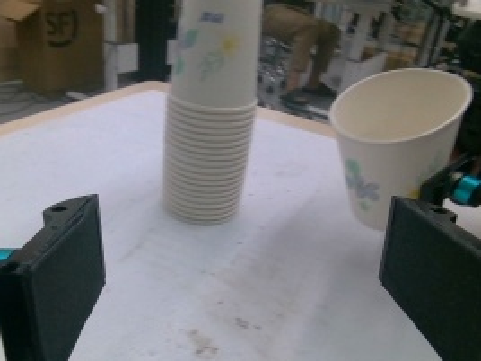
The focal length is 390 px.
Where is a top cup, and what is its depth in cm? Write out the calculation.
Location: (214, 67)
Endpoints: (176, 50), (257, 55)
Size in the image = √((257 - 176)² + (55 - 50)²) = 81 px
Physical size ≈ 5.8 cm
Depth = focal length · physical size / size in the image = 390 · 5.8 / 81 = 27.9 cm
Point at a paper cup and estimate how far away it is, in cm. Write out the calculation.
Location: (397, 112)
Endpoints: (350, 88), (434, 172)
Size in the image = √((434 - 350)² + (172 - 88)²) = 119 px
Physical size ≈ 7.3 cm
Depth = focal length · physical size / size in the image = 390 · 7.3 / 119 = 23.9 cm
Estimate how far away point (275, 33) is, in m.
2.868
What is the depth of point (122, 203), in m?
0.348
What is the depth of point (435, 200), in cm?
22.3
